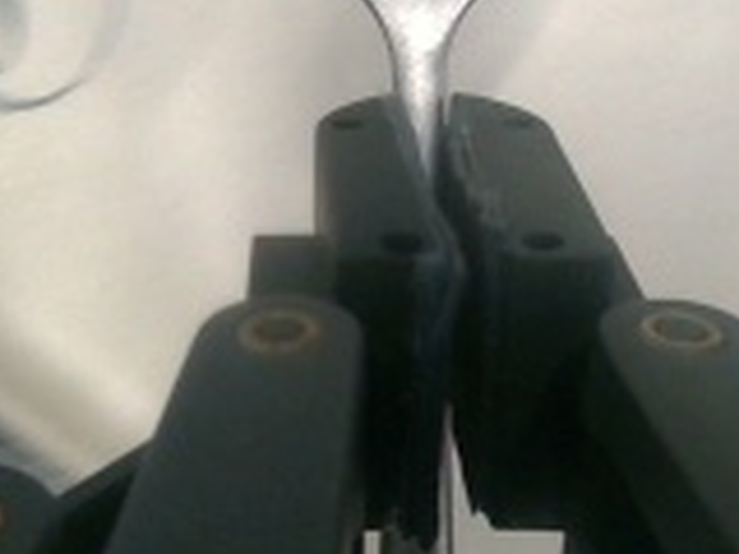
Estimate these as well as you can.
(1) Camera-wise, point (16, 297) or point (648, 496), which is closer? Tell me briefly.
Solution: Point (648, 496), I think.
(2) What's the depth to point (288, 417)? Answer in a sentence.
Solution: I'd estimate 2.8 inches.
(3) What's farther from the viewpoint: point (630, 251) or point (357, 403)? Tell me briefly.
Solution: Farther: point (630, 251)
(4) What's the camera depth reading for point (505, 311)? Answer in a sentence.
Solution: It's 3.4 inches away.
